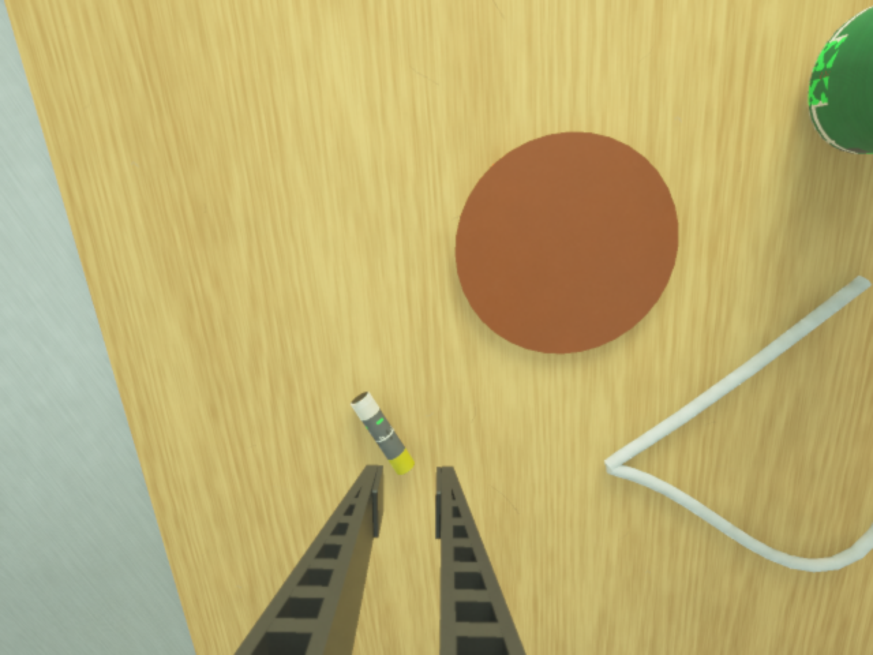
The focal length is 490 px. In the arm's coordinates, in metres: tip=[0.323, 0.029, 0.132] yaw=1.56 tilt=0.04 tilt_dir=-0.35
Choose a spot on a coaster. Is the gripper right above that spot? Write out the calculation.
Coaster: at (566, 242)
Going straight down, the gripper lands at: (423, 387)
Error right in the image ≈ 0.061 m
Error up in the image ≈ 0.071 m
Image right, in the arm's axes = (cos(yaw), sin(yaw)) = (cos(1.56), sin(1.56)) = (0.011, 1.000)
Image up, in the arm's axes = (-sin(yaw), cos(yaw)) = (-1.000, 0.011)
Move = error right · image right + error up · image up = 0.061 · (0.011, 1.000) + 0.071 · (-1.000, 0.011) = (-0.070, 0.062) m
Target = tip + move = (0.323, 0.029) + (-0.070, 0.062) = (0.253, 0.091) m
Distance to move = √((-0.070)² + 0.062²) = 0.094 m
Lined up (within 0.02 m)? 0.094 ≥ 0.02, so no
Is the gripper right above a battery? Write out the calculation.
Battery: at (382, 433)
Going straight down, the gripper lands at: (423, 387)
Error right in the image ≈ -0.019 m
Error up in the image ≈ -0.020 m
Image right, in the arm's axes = (cos(yaw), sin(yaw)) = (cos(1.56), sin(1.56)) = (0.011, 1.000)
Image up, in the arm's axes = (-sin(yaw), cos(yaw)) = (-1.000, 0.011)
Move = error right · image right + error up · image up = -0.019 · (0.011, 1.000) + (-0.020) · (-1.000, 0.011) = (0.020, -0.019) m
Target = tip + move = (0.323, 0.029) + (0.020, -0.019) = (0.343, 0.010) m
Distance to move = √(0.020² + (-0.019)²) = 0.028 m
Lined up (within 0.02 m)? 0.028 ≥ 0.02, so no
